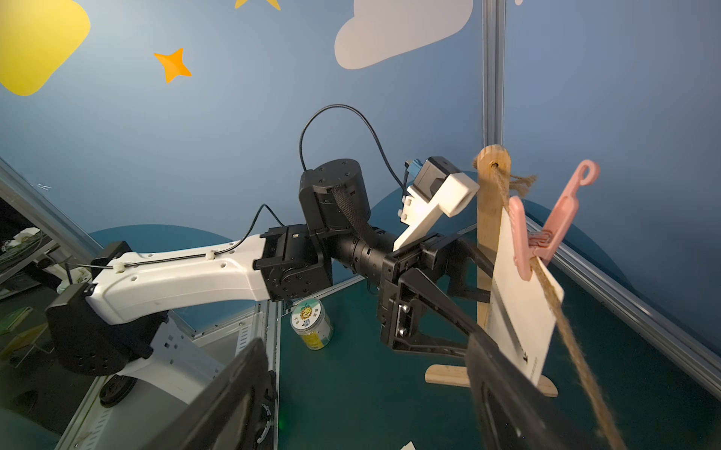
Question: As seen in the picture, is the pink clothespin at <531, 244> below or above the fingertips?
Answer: above

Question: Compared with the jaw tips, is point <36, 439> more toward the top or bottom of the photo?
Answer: bottom

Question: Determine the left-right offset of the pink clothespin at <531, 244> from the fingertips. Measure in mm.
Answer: 109 right

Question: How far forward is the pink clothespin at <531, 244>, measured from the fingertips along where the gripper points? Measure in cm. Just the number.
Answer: 7.4

